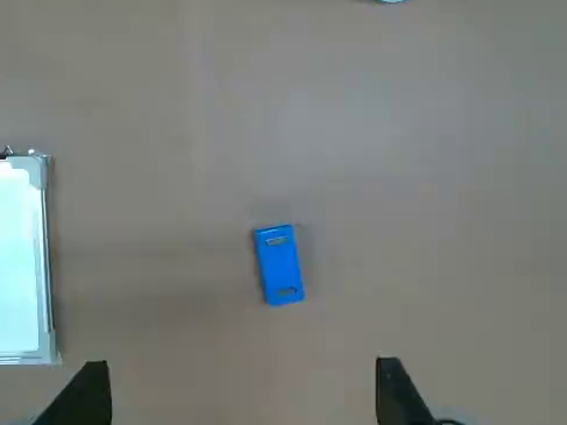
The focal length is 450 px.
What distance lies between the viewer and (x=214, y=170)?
0.641 meters

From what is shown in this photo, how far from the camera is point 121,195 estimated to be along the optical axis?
0.635m

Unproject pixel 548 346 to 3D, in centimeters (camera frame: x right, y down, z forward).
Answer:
(40.4, 20.4, 69.8)

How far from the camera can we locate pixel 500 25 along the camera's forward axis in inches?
25.63

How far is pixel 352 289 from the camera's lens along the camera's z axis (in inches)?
26.34

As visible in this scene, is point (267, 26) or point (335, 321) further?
point (335, 321)

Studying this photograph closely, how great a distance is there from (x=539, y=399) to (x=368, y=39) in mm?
605

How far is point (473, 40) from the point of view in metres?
0.650

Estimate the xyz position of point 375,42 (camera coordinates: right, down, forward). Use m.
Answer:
(0.131, -0.243, 0.641)

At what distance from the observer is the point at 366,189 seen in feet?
2.159

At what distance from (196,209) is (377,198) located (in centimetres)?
26.3

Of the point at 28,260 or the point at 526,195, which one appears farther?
the point at 526,195

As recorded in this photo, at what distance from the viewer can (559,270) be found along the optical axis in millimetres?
688

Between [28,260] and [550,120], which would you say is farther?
[550,120]

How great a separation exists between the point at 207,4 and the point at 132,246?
35.9cm

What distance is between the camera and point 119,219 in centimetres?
63.7

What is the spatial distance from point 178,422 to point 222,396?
0.076 meters

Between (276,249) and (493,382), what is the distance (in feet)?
1.299

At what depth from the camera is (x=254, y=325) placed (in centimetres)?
66.4

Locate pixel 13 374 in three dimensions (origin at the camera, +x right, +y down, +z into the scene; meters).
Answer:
(-0.394, 0.236, 0.646)

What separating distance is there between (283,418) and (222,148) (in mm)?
411
